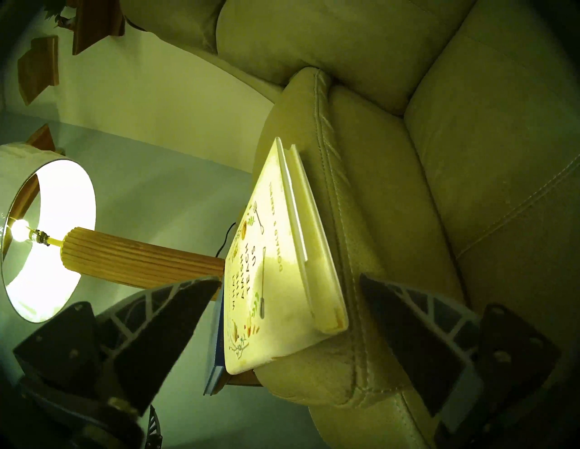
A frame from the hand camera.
[request] What's the camera's distance to the book at (282, 250)?
[reply] around 4.6 inches
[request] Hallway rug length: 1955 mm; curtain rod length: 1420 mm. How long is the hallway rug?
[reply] The hallway rug is 1955 mm long.
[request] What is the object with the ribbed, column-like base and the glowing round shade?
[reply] A table lamp
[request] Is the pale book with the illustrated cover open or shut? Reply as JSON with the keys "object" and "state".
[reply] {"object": "pale book", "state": "shut"}
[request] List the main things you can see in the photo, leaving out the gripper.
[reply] Sofa, books, lamp, wall shelves
[request] What's the range from the camera to the point at (243, 407)?
[reply] around 28.1 inches
